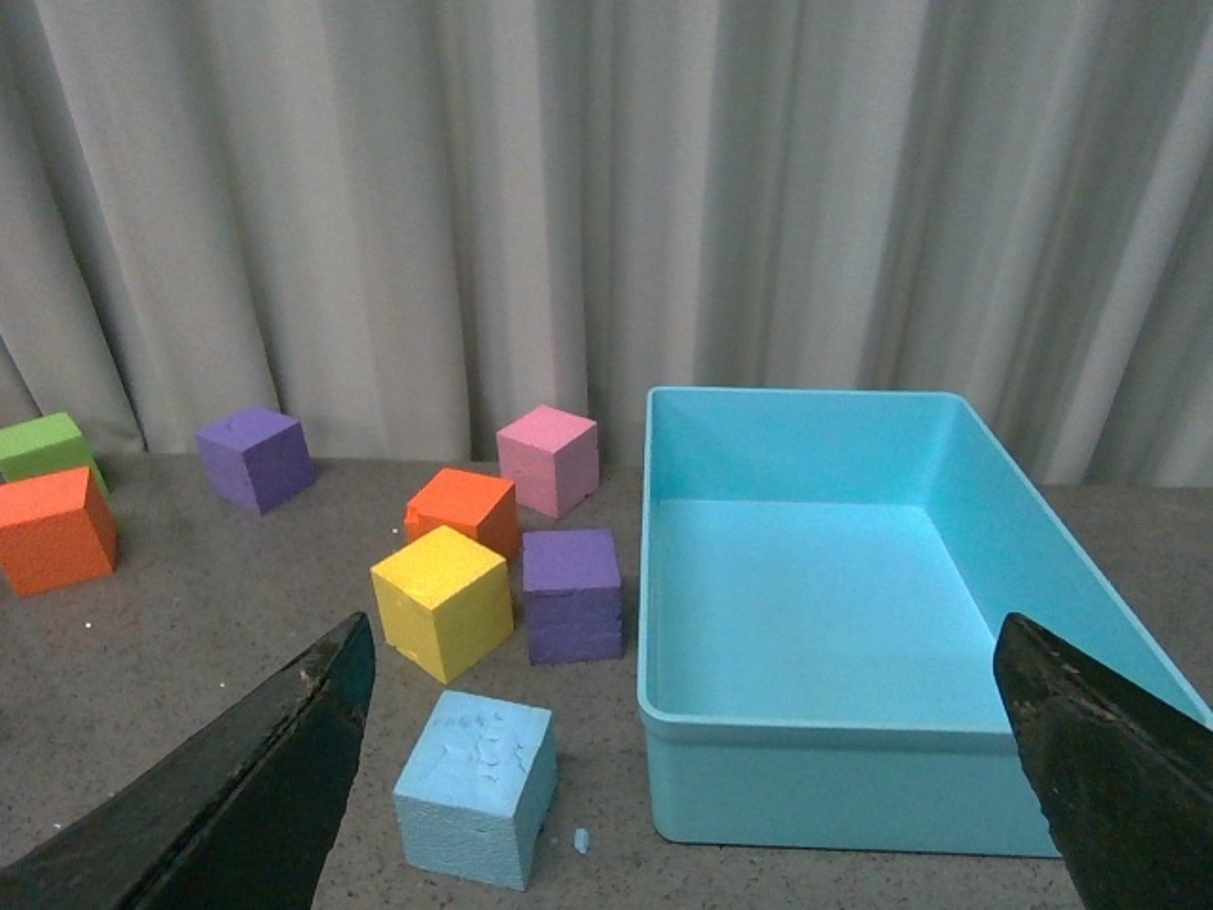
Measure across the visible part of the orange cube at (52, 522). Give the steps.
Real size ≈ 8.1 cm
Endpoints: (42, 477), (66, 584)
Apparent size = √((66 − 42)² + (584 − 477)²) = 110 px
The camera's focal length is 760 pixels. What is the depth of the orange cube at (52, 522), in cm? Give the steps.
Distance = focal length × real size ÷ apparent size = 760 × 8.1 ÷ 110 = 56.0 cm
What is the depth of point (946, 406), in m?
0.582
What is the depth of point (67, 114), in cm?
58.0
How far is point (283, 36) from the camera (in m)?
0.541
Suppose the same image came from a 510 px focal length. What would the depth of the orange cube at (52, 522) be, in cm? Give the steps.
Distance = focal length × real size ÷ apparent size = 510 × 8.1 ÷ 110 = 37.6 cm
